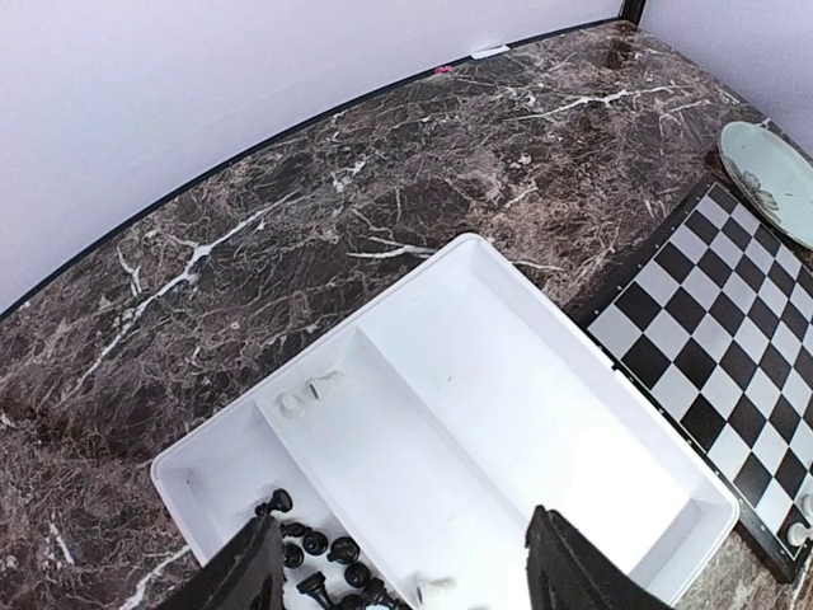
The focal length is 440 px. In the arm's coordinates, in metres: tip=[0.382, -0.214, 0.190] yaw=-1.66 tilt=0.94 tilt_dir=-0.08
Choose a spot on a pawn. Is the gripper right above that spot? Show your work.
Pawn: pixel (343, 553)
Spot straight below the gripper: (409, 536)
Error right in the picture ≈ -0.039 m
Error up in the picture ≈ -0.011 m
Picture right, in the arm's axes = (cos(yaw), sin(yaw)) = (cos(-1.66), sin(-1.66)) = (-0.089, -0.996)
Picture up, in the arm's axes = (-sin(yaw), cos(yaw)) = (0.996, -0.089)
Move = error right × picture right + error up × picture up = -0.039 × (-0.089, -0.996) + (-0.011) × (0.996, -0.089) = (-0.007, 0.040) m
Target = tip + move = (0.382, -0.214) + (-0.007, 0.040) = (0.375, -0.174) m
Length of the move = √((-0.007)² + 0.040²) = 0.041 m
Lined up (within 0.02 m)? 0.041 ≥ 0.02, so no
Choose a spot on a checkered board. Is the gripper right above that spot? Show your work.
Checkered board: pixel (706, 324)
Spot straight below the gripper: (409, 536)
Error right in the picture ≈ 0.238 m
Error up in the picture ≈ 0.128 m
Picture right, in the arm's axes = (cos(yaw), sin(yaw)) = (cos(-1.66), sin(-1.66)) = (-0.089, -0.996)
Picture up, in the arm's axes = (-sin(yaw), cos(yaw)) = (0.996, -0.089)
Move = error right × picture right + error up × picture up = 0.238 × (-0.089, -0.996) + 0.128 × (0.996, -0.089) = (0.106, -0.248) m
Target = tip + move = (0.382, -0.214) + (0.106, -0.248) = (0.488, -0.462) m
Length of the move = √(0.106² + (-0.248)²) = 0.270 m
Lined up (within 0.02 m)? 0.270 ≥ 0.02, so no
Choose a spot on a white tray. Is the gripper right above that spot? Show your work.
White tray: pixel (475, 409)
Spot straight below the gripper: (409, 536)
Error right in the picture ≈ 0.044 m
Error up in the picture ≈ 0.080 m
Picture right, in the arm's axes = (cos(yaw), sin(yaw)) = (cos(-1.66), sin(-1.66)) = (-0.089, -0.996)
Picture up, in the arm's axes = (-sin(yaw), cos(yaw)) = (0.996, -0.089)
Move = error right × picture right + error up × picture up = 0.044 × (-0.089, -0.996) + 0.080 × (0.996, -0.089) = (0.076, -0.051) m
Target = tip + move = (0.382, -0.214) + (0.076, -0.051) = (0.458, -0.265) m
Length of the move = √(0.076² + (-0.051)²) = 0.092 m
Lined up (within 0.02 m)? 0.092 ≥ 0.02, so no
